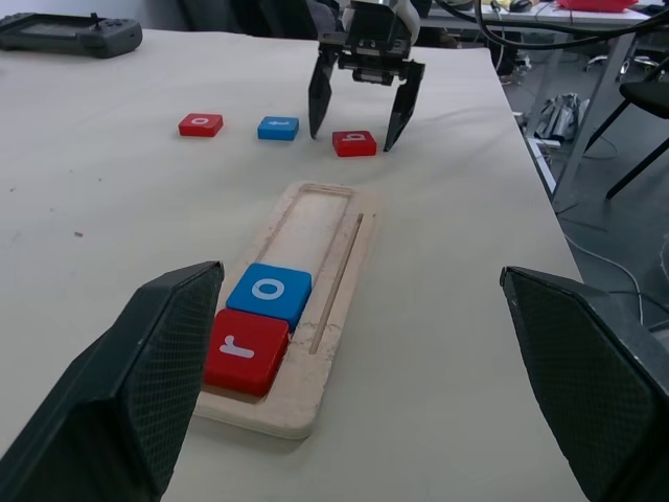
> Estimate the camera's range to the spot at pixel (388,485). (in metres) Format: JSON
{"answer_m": 0.118}
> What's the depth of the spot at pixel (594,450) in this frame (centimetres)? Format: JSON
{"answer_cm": 6.7}
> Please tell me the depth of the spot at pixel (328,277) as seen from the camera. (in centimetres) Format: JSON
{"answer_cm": 18.1}
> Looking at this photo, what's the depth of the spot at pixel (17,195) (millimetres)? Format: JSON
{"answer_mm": 247}
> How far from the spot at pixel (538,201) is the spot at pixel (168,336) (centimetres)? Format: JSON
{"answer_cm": 24.9}
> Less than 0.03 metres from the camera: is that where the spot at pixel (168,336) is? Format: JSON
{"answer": false}
